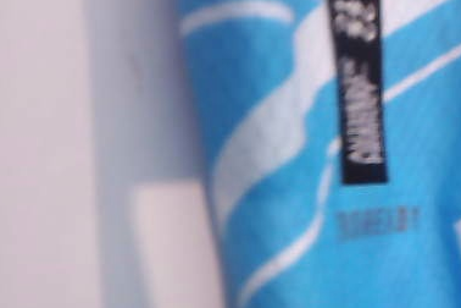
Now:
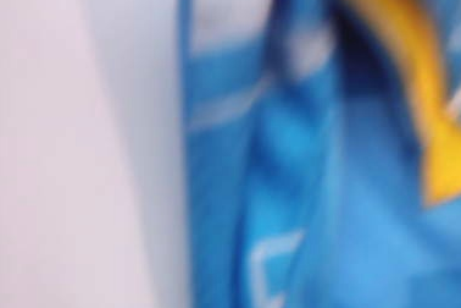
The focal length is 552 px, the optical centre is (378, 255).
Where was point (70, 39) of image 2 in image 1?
out of view
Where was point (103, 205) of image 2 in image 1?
out of view
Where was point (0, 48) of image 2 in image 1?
out of view
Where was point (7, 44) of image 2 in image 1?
out of view
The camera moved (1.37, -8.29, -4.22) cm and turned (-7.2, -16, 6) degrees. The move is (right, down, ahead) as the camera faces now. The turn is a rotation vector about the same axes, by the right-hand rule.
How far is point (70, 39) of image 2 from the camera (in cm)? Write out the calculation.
In image 1: out of view, so can't triangulate
Depth by eye ≈ 9.8 cm
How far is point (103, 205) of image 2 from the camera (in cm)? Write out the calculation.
In image 1: out of view, so can't triangulate
Depth by eye ≈ 10.5 cm
